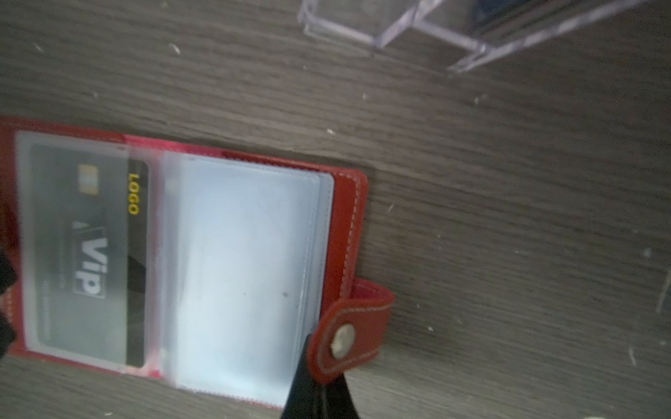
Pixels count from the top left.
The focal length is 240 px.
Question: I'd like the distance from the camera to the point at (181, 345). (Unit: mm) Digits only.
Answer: 102

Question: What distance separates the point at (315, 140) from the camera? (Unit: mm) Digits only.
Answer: 91

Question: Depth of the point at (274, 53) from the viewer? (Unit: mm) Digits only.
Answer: 88

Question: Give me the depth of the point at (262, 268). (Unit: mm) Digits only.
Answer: 94

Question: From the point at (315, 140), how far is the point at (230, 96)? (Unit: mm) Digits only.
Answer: 37

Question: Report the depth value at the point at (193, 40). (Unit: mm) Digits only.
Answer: 90

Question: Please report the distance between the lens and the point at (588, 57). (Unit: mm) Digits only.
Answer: 79

